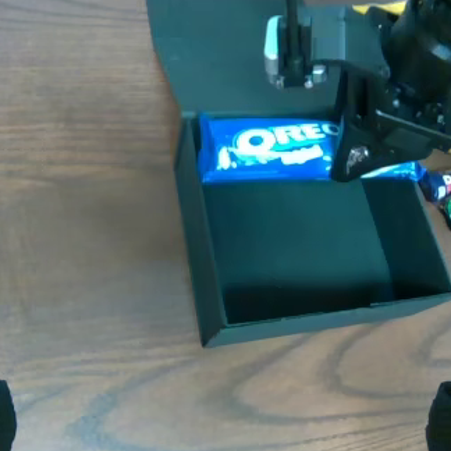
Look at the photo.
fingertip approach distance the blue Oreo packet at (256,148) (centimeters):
29.3
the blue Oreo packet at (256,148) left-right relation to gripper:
right
